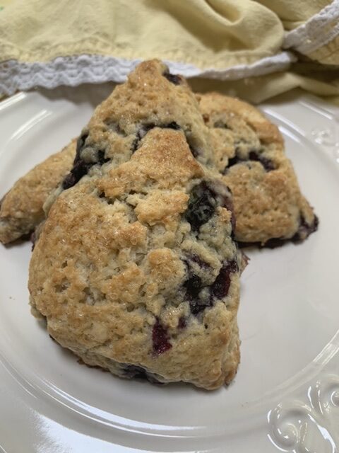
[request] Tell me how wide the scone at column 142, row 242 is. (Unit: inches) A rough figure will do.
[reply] 3 inches
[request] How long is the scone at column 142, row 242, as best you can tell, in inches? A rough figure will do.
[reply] 4 inches
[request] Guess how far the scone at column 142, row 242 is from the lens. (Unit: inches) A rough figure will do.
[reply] 9 inches
